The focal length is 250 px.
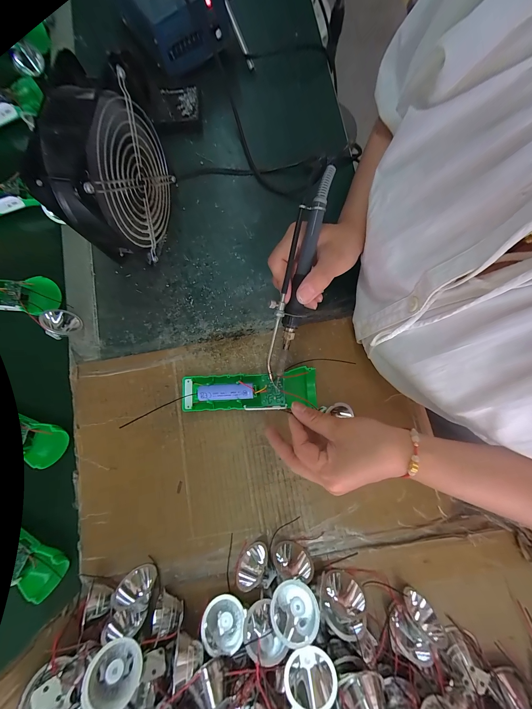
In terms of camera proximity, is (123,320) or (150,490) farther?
(123,320)

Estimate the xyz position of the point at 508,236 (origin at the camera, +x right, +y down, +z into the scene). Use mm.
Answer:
(146, -71, 152)

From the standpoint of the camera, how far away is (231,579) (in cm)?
28.0

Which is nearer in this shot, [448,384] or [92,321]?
[448,384]

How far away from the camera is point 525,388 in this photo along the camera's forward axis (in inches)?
6.38

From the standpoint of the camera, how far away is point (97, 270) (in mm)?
338

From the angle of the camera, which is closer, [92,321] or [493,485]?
[493,485]

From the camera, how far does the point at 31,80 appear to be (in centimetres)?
31.3

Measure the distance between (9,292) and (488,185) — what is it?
481 millimetres

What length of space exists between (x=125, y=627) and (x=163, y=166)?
20.05 inches

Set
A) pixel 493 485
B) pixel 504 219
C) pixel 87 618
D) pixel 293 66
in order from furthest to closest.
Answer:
pixel 293 66 > pixel 87 618 > pixel 493 485 > pixel 504 219

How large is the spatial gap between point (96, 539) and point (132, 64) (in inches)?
20.96

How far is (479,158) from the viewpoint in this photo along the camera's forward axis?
16.1 cm

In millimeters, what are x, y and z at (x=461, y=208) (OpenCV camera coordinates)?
(133, -99, 172)

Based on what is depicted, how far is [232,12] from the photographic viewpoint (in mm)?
315

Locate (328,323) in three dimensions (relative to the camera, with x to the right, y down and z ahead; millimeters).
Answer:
(82, -40, 330)

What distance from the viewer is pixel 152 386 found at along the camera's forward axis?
0.319 m

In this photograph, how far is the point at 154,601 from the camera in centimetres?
27.0

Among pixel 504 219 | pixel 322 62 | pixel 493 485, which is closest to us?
pixel 504 219

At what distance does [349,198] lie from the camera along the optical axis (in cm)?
28.9

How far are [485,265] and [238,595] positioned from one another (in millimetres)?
373

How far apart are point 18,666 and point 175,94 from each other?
2.052ft

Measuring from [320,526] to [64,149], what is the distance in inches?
17.34
